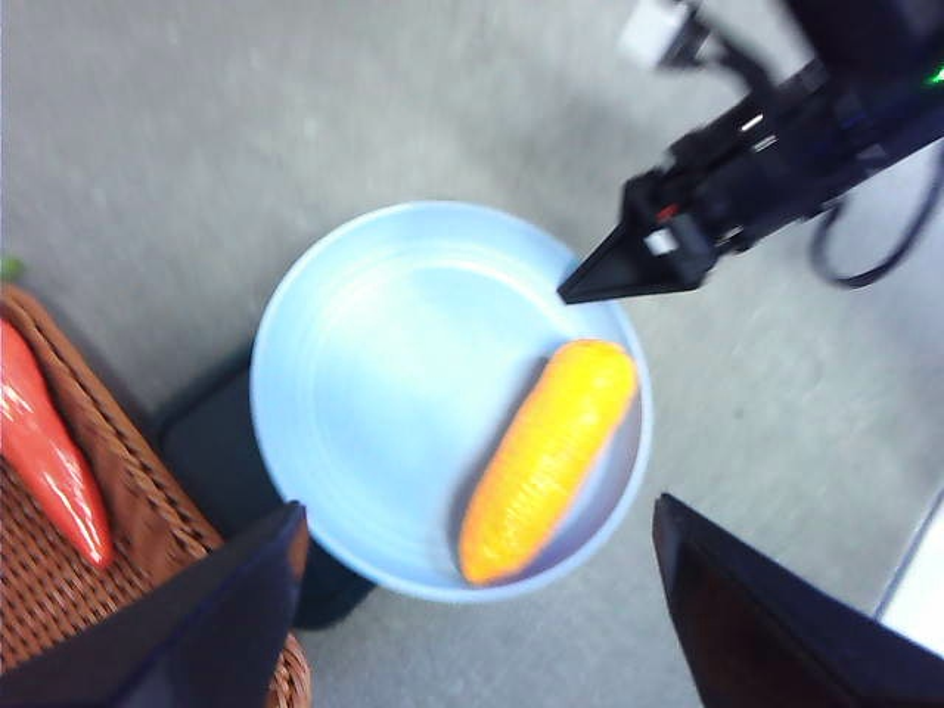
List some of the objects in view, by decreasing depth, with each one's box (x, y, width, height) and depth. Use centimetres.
1. light blue plate: [251, 202, 401, 400], 41.4 cm
2. black tray: [155, 348, 220, 280], 40.0 cm
3. orange toy vegetable: [459, 339, 178, 245], 36.3 cm
4. brown wicker basket: [0, 286, 311, 422], 34.7 cm
5. red chili pepper: [0, 320, 114, 249], 34.2 cm

